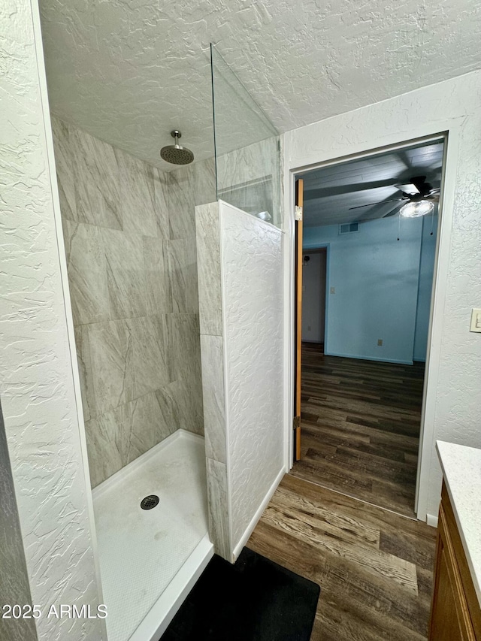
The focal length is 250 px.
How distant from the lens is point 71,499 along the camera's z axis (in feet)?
2.05

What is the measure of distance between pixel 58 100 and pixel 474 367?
2561 millimetres

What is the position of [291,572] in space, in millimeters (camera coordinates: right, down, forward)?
(258, 1266, 1236)

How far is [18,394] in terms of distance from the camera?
523 millimetres

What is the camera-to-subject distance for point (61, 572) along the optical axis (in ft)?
2.00

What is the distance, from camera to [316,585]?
3.87ft

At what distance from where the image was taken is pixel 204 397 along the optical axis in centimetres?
119

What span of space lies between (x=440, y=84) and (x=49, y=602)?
7.89 ft

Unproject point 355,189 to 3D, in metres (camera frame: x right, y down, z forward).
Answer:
(1.34, -1.52, 2.87)

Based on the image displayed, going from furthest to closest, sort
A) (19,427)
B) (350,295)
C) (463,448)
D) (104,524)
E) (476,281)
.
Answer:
(350,295)
(104,524)
(476,281)
(463,448)
(19,427)

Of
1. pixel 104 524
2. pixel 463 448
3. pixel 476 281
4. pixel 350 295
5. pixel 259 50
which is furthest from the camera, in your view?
pixel 350 295

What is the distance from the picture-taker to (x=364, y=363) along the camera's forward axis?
4.39m

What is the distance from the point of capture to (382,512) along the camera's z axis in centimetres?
155

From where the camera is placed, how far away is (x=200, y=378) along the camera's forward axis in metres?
2.17

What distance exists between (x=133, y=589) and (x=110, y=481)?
77 cm

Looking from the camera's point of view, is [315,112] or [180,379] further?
[180,379]

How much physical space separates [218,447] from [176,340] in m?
1.25

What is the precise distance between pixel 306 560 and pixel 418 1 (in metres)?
2.43

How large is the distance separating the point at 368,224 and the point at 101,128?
4.18m

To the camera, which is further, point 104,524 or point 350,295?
point 350,295

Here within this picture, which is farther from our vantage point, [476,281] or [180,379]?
[180,379]

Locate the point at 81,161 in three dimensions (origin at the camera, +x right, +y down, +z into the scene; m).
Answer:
(-1.00, -1.00, 1.55)

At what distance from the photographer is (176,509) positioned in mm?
1579
